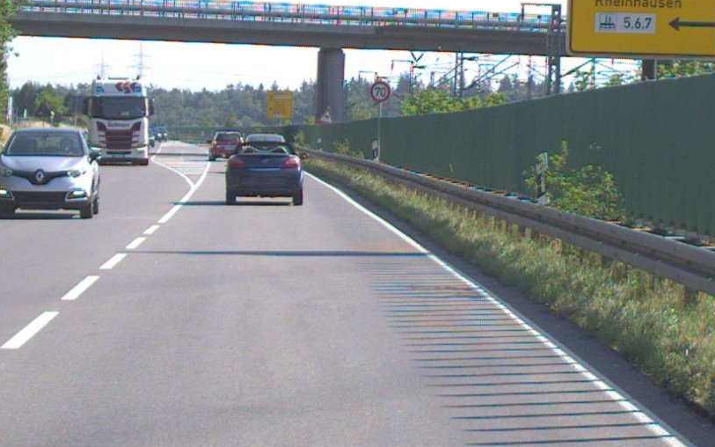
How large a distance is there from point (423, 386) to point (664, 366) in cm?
267

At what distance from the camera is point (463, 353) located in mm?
20538

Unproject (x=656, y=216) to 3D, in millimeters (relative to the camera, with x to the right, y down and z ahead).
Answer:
(2662, -64, 26863)

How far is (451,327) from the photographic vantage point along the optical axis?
23178 mm

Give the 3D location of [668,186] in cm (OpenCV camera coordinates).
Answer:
(269, -32, 2604)

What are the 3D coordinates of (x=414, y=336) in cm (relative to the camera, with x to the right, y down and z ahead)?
(42, 82, 2202)

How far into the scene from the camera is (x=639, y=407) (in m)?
16.7

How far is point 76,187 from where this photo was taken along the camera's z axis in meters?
52.7

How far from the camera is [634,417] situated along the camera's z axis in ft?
53.3

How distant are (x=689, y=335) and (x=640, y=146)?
24.3ft

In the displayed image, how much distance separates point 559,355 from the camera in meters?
20.3

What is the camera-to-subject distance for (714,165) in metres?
23.4

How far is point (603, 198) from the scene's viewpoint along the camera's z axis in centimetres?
2840

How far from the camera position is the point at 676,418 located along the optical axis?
16.1 meters
